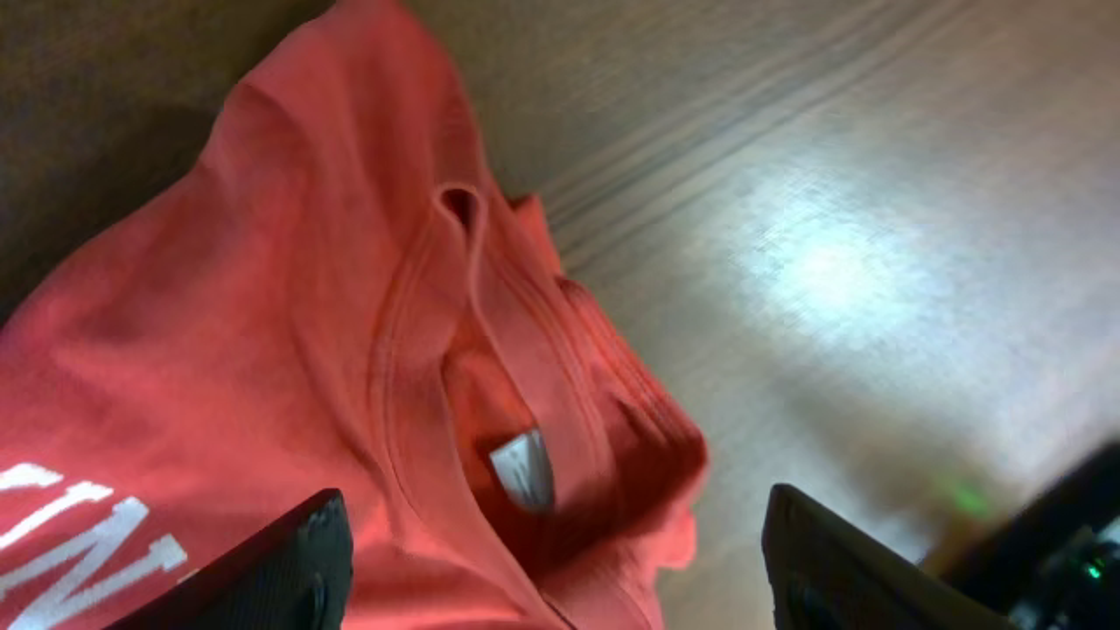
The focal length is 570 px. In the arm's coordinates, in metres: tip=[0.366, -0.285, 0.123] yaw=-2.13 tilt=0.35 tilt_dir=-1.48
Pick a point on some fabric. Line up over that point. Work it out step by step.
Fabric: pixel (312, 333)
Spot straight below the gripper: (468, 334)
Gap right in the image ≈ -0.052 m
Gap up in the image ≈ 0.004 m
Image right, in the arm's axes = (cos(yaw), sin(yaw)) = (cos(-2.13), sin(-2.13)) = (-0.531, -0.848)
Image up, in the arm's axes = (-sin(yaw), cos(yaw)) = (0.848, -0.531)
Move = gap right × image right + gap up × image up = -0.052 × (-0.531, -0.848) + 0.004 × (0.848, -0.531) = (0.031, 0.042) m
Target = tip + move = (0.366, -0.285) + (0.031, 0.042) = (0.397, -0.243) m
Length of the move = √(0.031² + 0.042²) = 0.052 m
Lined up before moving (within 0.02 m)? 0.052 ≥ 0.02, so no
